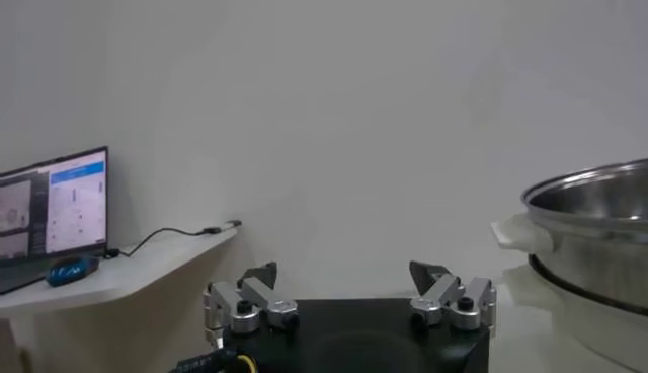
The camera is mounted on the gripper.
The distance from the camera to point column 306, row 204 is 70.6 cm.
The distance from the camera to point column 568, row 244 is 28.7 cm.
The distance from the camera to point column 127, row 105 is 75.5 cm.
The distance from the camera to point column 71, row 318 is 85.7 cm.
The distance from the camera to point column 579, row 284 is 28.7 cm.
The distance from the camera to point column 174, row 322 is 80.2 cm.
